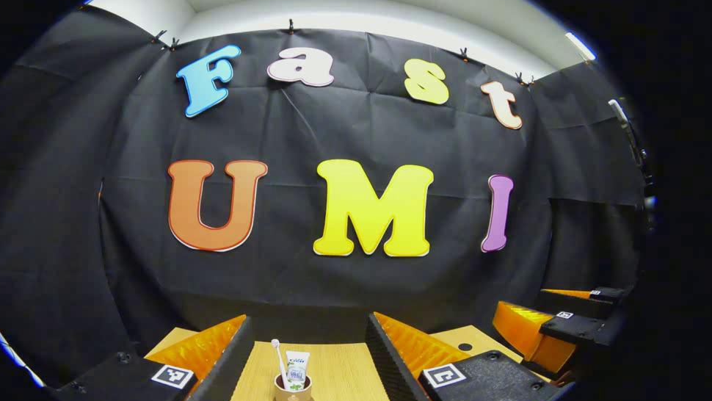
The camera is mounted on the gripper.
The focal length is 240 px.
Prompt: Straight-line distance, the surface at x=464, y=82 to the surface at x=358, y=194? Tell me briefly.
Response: About 773 mm apart.

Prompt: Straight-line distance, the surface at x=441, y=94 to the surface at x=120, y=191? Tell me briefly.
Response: About 1171 mm apart.

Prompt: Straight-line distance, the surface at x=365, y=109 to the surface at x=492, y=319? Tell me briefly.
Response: About 1082 mm apart.

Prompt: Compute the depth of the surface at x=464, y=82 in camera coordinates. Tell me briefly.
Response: Maybe 841 mm.

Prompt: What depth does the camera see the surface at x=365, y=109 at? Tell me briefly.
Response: Approximately 717 mm.

